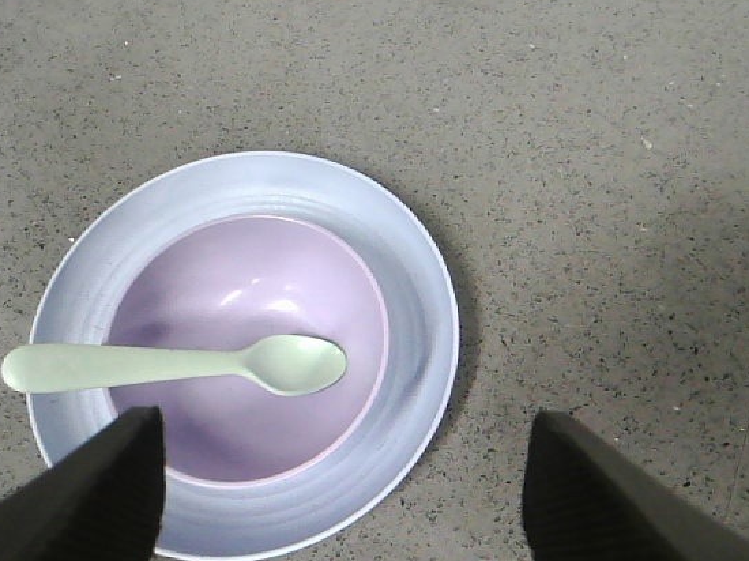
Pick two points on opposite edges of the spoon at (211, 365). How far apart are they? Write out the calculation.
Real size ≈ 15.4 cm
Endpoints: (2, 365), (345, 365)
Size in pixels = 345 − 2 = 343 px
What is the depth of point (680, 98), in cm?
42.2
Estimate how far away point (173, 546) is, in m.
0.304
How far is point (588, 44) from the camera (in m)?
0.450
